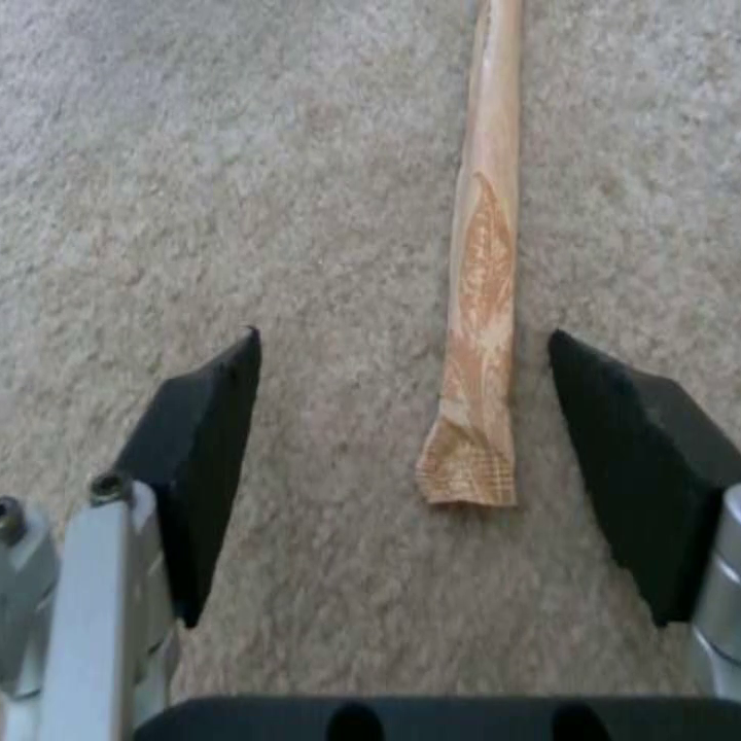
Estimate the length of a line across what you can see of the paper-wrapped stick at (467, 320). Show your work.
Real size ~ 11.8 cm
Endpoints: (465, 502), (472, 55)
Size in the image = sqrt((472 - 465)**2 + (502 - 55)**2) = 447 px
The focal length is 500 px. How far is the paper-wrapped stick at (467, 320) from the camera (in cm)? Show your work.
Depth = focal length * real size / size in the image = 500 * 11.8 / 447 = 13.2 cm
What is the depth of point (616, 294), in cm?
12.8
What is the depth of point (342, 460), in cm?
12.7
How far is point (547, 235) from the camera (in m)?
0.14
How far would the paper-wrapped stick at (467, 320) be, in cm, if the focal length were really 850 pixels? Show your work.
Depth = focal length * real size / size in the image = 850 * 11.8 / 447 = 22.4 cm
